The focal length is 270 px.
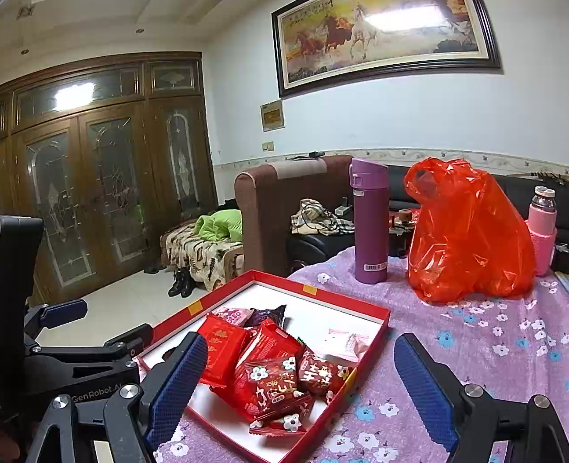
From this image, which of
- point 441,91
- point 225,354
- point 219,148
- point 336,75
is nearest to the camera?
point 225,354

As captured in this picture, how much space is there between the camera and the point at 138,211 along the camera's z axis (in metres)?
2.781

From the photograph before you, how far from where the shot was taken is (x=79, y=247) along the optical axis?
228.0 centimetres

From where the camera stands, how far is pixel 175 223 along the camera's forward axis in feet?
10.288

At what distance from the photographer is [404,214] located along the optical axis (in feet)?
1.978

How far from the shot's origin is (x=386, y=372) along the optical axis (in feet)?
0.874

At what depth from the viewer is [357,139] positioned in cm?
197.7

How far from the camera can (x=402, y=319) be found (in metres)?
0.345

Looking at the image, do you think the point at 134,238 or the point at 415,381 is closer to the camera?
the point at 415,381

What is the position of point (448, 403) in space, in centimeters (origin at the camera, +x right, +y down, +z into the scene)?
(5.1, 5.2, 5.9)

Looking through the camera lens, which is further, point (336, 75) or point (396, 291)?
point (336, 75)

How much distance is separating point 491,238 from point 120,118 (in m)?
3.277

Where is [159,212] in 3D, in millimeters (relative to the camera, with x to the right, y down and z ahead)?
(-1481, -252, 2967)

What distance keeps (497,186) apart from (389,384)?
394mm

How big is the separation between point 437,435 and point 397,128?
1997mm

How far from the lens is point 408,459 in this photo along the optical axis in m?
0.153

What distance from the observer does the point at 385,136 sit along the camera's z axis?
1.805m

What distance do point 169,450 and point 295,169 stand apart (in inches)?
59.27

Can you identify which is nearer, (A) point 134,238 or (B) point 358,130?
(B) point 358,130

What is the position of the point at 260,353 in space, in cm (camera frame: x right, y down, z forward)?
(-2.7, 12.7, 26.3)

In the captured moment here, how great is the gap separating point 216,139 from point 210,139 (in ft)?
0.311

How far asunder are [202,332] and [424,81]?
194.9 centimetres

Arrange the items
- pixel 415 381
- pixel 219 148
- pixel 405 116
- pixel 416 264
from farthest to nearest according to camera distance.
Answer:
pixel 219 148, pixel 405 116, pixel 416 264, pixel 415 381
